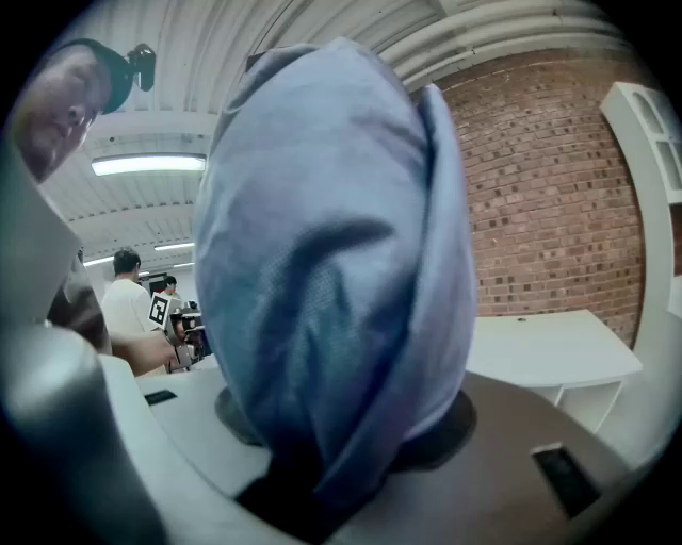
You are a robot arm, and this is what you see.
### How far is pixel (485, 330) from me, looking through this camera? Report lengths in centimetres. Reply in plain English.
I'd estimate 69.8 cm.

